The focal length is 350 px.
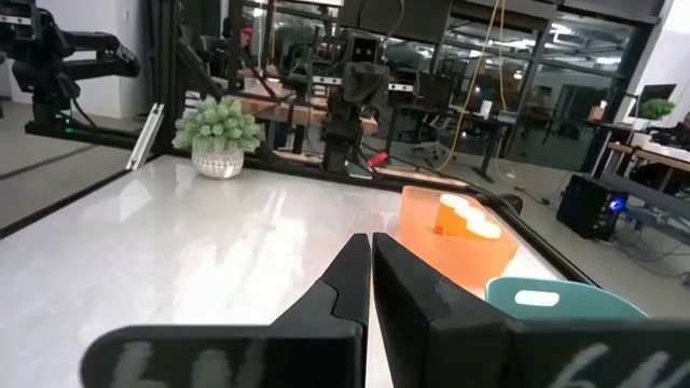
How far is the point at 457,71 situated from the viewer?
12.845ft

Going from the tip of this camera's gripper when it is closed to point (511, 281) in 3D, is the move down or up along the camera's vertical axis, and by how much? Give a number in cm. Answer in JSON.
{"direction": "down", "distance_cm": 6.4}

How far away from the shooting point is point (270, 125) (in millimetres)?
1577

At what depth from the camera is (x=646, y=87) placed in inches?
126.25

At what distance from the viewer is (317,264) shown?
1.449ft

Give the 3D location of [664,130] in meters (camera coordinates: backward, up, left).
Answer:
(-2.932, 0.508, -2.716)

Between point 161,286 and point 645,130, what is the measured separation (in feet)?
13.030

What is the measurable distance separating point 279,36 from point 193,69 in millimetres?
2924

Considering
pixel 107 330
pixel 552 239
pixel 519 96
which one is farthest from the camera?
pixel 519 96

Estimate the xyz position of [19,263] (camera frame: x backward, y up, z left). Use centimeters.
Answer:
(-34.1, -7.0, 31.3)

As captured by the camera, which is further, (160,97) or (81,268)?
(160,97)

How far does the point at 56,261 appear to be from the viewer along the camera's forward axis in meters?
0.353

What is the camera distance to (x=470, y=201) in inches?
23.97

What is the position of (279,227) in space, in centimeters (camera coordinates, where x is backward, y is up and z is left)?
(-51.2, -5.2, 8.8)

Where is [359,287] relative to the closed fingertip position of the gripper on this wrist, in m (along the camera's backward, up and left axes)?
(0.037, -0.001, 0.007)

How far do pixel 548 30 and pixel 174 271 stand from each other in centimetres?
469.7

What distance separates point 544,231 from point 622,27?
2830 mm

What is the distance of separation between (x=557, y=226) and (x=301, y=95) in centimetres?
257.9

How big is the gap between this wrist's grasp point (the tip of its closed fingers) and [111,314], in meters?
0.293

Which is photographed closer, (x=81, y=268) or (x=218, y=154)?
(x=81, y=268)

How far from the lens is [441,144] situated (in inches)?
156.02

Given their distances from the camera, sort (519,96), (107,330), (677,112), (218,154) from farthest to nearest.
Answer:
(519,96), (677,112), (218,154), (107,330)

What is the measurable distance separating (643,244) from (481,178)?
148.1cm

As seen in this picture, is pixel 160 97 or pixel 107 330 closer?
pixel 107 330

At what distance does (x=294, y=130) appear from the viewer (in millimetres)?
1577

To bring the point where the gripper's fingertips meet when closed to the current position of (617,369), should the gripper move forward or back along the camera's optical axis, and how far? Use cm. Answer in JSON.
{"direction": "back", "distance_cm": 7.2}

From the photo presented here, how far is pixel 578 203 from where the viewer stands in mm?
3056
